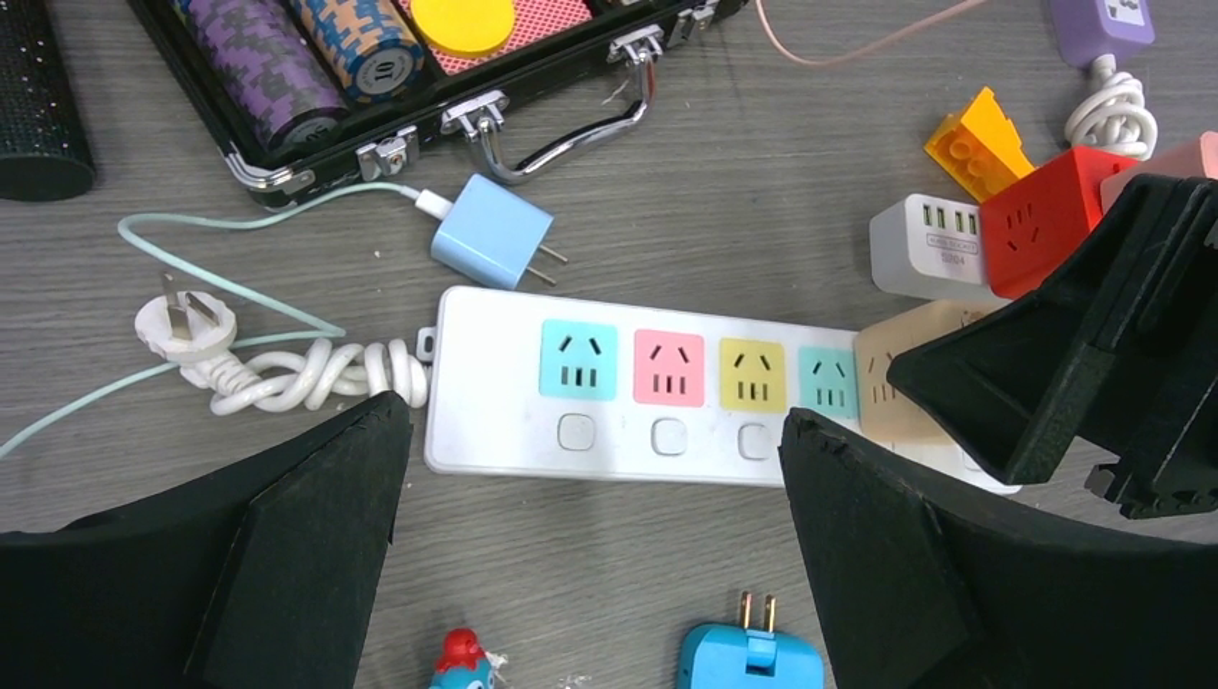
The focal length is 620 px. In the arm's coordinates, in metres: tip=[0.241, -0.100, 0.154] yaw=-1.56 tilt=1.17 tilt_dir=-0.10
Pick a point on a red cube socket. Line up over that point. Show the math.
Red cube socket: at (1042, 214)
Where the gripper would land: (528, 466)
Error right in the picture ≈ 0.249 m
Error up in the picture ≈ 0.126 m
Picture right, in the arm's axes = (cos(yaw), sin(yaw)) = (cos(-1.56), sin(-1.56)) = (0.011, -1.000)
Picture up, in the arm's axes = (-sin(yaw), cos(yaw)) = (1.000, 0.011)
Move = error right × picture right + error up × picture up = 0.249 × (0.011, -1.000) + 0.126 × (1.000, 0.011) = (0.129, -0.248) m
New position = tip + move = (0.241, -0.100) + (0.129, -0.248) = (0.370, -0.348) m
Length of the move = √(0.129² + (-0.248)²) = 0.280 m
Lined up before moving (within 0.02 m)? 0.280 ≥ 0.02, so no
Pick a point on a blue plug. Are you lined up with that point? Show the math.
Blue plug: at (733, 656)
Where the gripper would land: (528, 466)
Error right in the picture ≈ 0.096 m
Error up in the picture ≈ -0.080 m
Picture right, in the arm's axes = (cos(yaw), sin(yaw)) = (cos(-1.56), sin(-1.56)) = (0.011, -1.000)
Picture up, in the arm's axes = (-sin(yaw), cos(yaw)) = (1.000, 0.011)
Move = error right × picture right + error up × picture up = 0.096 × (0.011, -1.000) + (-0.080) × (1.000, 0.011) = (-0.079, -0.097) m
New position = tip + move = (0.241, -0.100) + (-0.079, -0.097) = (0.162, -0.197) m
Length of the move = √((-0.079)² + (-0.097)²) = 0.125 m
Lined up (within 0.02 m)? 0.125 ≥ 0.02, so no
